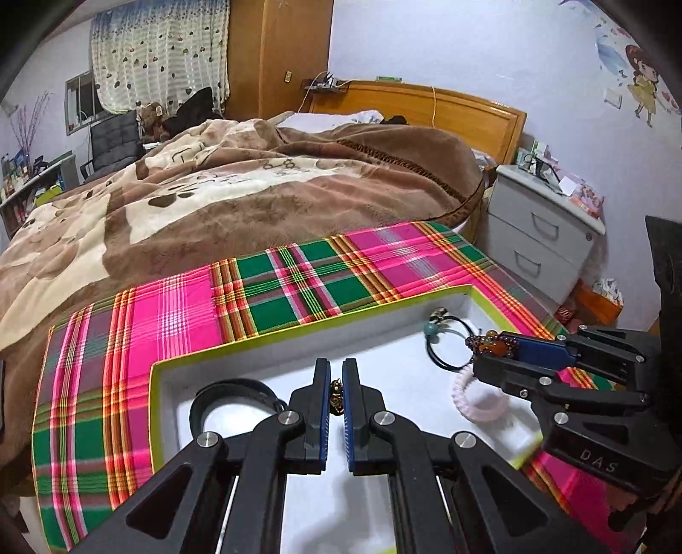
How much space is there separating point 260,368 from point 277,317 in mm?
59

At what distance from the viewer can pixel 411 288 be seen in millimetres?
273

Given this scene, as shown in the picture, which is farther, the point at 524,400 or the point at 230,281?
the point at 230,281

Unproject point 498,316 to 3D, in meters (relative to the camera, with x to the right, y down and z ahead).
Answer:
(0.147, 0.017, 0.208)

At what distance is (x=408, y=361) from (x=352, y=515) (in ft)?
0.413

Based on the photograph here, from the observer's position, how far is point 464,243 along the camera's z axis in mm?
361

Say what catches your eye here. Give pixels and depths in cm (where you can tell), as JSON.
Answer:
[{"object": "grey nightstand", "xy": [541, 239], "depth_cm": 62.3}, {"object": "black band", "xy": [230, 392]}, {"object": "teal bead", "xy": [431, 329], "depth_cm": 21.4}, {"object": "pink coil tie", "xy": [478, 405]}, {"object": "brown blanket", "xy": [256, 200], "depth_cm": 53.2}, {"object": "small gold trinket", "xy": [336, 396]}]

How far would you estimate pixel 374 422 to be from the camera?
3.04 inches

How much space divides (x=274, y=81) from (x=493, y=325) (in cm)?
195.9

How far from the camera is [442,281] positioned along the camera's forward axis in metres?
0.285

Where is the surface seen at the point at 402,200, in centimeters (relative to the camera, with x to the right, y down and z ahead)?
(15.8, -23.9, 59.7)

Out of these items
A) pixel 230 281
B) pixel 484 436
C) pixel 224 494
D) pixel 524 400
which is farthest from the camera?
pixel 230 281

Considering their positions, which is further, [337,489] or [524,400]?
[524,400]

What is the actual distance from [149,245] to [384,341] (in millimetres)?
452

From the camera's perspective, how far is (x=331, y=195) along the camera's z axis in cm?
57.3

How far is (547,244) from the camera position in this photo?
614 mm

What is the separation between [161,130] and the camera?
1.389 m

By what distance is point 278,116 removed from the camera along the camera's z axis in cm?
148.0
